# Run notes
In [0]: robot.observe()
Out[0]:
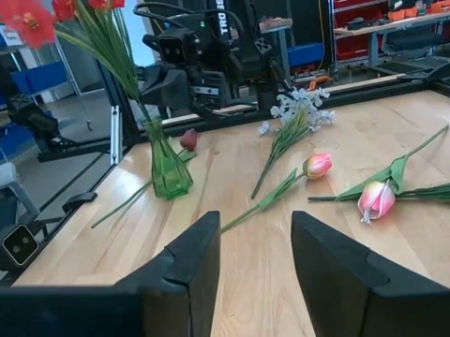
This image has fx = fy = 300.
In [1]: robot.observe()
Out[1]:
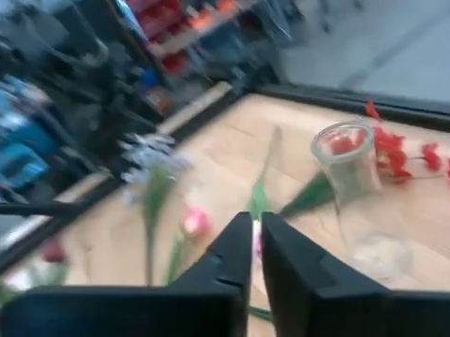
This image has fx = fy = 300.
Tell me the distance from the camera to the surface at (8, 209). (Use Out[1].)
61.8 cm
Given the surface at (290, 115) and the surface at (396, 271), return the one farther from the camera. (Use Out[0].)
The surface at (290, 115)
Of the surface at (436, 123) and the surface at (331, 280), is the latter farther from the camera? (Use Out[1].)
No
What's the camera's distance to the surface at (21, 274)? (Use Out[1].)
59.9 cm
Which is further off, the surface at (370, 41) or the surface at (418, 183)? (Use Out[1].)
The surface at (370, 41)
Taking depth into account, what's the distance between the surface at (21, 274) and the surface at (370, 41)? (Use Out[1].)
296.0 cm
